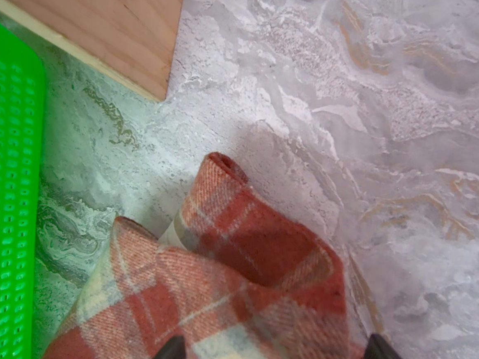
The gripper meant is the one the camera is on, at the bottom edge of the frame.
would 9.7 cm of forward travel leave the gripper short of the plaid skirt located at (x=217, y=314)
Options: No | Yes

No

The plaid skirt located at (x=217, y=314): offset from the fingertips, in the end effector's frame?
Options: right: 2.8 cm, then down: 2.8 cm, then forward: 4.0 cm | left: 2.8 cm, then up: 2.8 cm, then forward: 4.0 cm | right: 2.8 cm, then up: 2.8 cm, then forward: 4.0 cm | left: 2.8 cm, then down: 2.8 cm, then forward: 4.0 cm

left: 2.8 cm, then down: 2.8 cm, then forward: 4.0 cm

